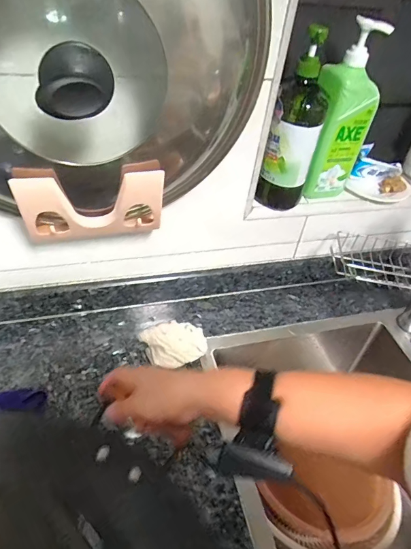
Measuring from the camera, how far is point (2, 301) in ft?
2.182

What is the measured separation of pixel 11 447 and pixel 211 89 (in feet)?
1.563

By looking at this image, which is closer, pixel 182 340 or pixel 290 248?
pixel 182 340

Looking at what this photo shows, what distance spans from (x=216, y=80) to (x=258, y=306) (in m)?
0.444

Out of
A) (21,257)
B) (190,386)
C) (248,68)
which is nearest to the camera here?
(190,386)

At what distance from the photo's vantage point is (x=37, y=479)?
0.399 meters

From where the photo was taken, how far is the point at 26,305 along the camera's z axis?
0.682 metres

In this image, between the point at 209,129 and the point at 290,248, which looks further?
the point at 290,248

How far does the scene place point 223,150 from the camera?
570 millimetres

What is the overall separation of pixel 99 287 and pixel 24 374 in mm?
188

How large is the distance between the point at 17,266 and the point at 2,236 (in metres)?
0.073

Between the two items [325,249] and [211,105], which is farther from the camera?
[325,249]

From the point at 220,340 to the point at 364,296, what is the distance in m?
0.347

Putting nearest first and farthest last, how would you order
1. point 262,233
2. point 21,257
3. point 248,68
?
point 248,68 < point 21,257 < point 262,233

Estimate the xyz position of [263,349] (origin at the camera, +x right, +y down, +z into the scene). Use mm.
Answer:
(110, 142, 730)

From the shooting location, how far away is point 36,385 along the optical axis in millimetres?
614

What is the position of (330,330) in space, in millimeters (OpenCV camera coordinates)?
(250, 111, 773)

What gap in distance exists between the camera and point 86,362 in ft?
2.144

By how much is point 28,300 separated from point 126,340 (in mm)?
184

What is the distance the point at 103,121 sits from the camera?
1.682 ft

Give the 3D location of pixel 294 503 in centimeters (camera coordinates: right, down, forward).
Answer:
(14.7, 37.9, 63.9)

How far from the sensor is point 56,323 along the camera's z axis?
70.6cm

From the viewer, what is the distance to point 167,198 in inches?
23.64
